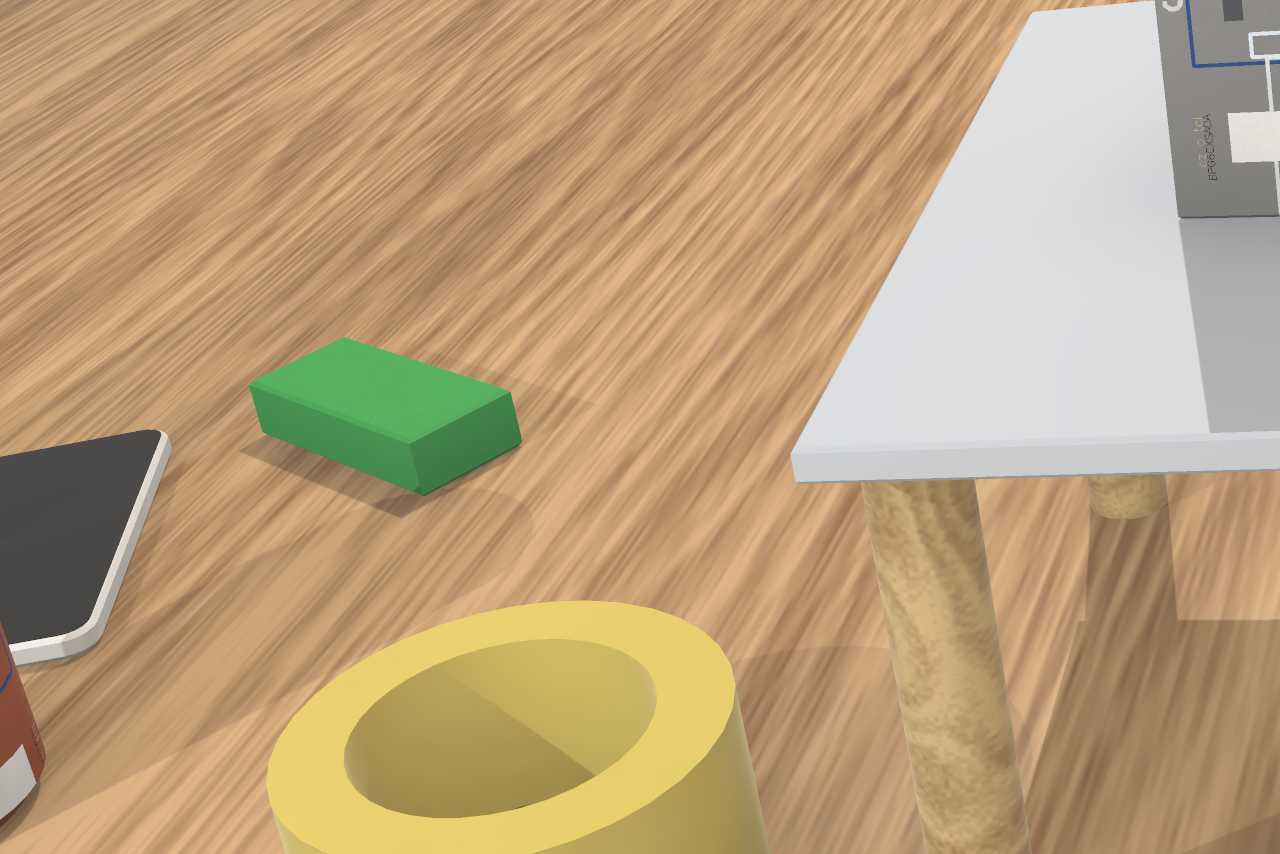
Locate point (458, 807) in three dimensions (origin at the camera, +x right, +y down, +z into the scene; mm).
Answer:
(-47, 98, 618)

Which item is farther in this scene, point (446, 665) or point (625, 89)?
point (625, 89)

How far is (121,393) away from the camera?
3.104 feet

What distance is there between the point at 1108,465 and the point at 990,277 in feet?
0.279

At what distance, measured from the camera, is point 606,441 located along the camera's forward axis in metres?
0.818

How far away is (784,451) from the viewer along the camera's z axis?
0.784m

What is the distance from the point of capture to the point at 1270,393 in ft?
1.434

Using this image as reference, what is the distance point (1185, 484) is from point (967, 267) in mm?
219

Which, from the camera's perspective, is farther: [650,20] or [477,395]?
[650,20]

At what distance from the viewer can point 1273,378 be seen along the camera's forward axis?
1.451ft

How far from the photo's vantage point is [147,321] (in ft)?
3.332

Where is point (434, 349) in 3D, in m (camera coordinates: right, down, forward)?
(-0.079, -0.030, 0.924)

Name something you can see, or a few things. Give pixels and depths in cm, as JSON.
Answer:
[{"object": "block", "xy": [387, 414], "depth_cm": 81.9}]

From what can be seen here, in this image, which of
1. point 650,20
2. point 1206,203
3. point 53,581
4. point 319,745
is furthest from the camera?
point 650,20

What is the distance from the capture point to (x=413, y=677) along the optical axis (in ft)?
1.968

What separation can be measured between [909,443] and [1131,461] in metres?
0.041

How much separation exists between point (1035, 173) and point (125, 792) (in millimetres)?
306

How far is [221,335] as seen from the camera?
38.70 inches
